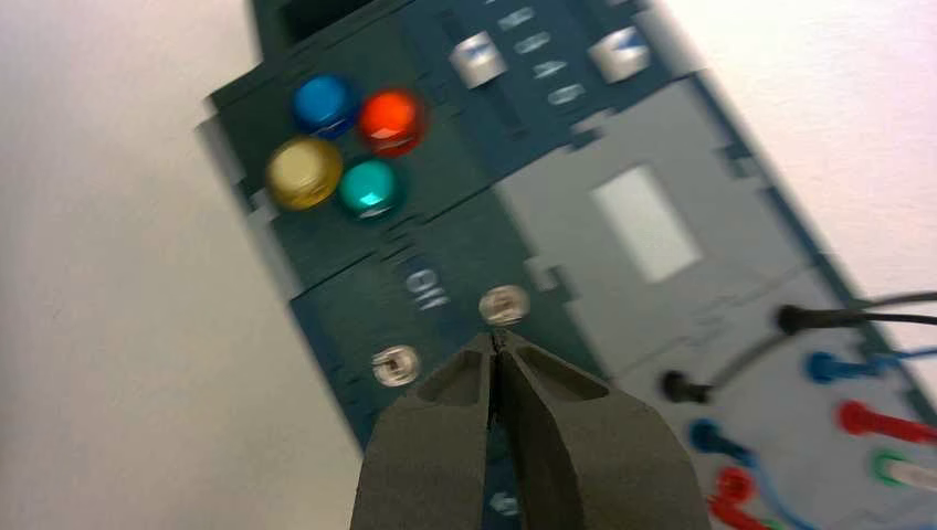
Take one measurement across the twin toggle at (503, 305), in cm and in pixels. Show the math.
Real size ~ 2.2 cm
Opposite edges: (478, 305), (529, 305)
Size in the image = 529 - 478 = 51 px
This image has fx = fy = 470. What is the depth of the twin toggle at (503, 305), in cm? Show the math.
Distance = focal length * real size / size in the image = 470 * 2.2 / 51 = 20.3 cm
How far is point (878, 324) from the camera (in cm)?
19.5
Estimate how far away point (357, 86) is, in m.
0.223
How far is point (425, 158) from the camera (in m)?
0.216
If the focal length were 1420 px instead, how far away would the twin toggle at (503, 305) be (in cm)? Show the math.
Distance = focal length * real size / size in the image = 1420 * 2.2 / 51 = 61.3 cm
